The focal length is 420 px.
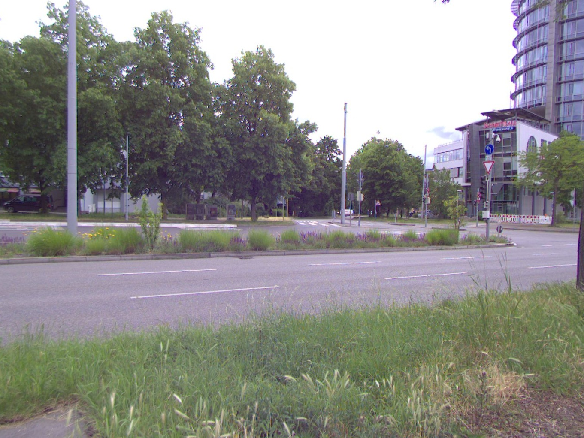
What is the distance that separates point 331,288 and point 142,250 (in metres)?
7.54

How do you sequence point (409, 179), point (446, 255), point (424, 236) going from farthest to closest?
point (409, 179) → point (424, 236) → point (446, 255)

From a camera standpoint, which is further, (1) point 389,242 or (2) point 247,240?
(1) point 389,242

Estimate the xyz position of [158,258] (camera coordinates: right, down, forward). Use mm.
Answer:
(-4079, 1166, 12663)

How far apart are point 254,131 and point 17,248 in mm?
21894

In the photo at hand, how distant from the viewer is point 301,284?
28.5 feet

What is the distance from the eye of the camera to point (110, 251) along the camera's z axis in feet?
41.9

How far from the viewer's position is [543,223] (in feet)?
159

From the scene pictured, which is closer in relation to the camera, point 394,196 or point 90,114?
point 90,114

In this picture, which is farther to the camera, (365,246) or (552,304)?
(365,246)

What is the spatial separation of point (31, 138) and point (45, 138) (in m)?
1.18

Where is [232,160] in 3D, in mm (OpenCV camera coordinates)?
(-4883, -4628, 34266)

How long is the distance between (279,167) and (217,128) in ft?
18.7

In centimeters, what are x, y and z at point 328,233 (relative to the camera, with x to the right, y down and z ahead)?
(150, 59, 1820)

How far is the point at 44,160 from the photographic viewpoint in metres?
29.0

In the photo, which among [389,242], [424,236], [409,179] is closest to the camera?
[389,242]

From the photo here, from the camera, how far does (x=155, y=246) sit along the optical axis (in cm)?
1383

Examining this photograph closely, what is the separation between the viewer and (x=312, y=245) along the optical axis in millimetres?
16929

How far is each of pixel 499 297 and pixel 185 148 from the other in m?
28.3

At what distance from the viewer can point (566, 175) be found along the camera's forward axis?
169 feet

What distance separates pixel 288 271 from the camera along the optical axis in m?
10.5

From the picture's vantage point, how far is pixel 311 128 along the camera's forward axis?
1427 inches

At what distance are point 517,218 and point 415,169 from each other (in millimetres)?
15303
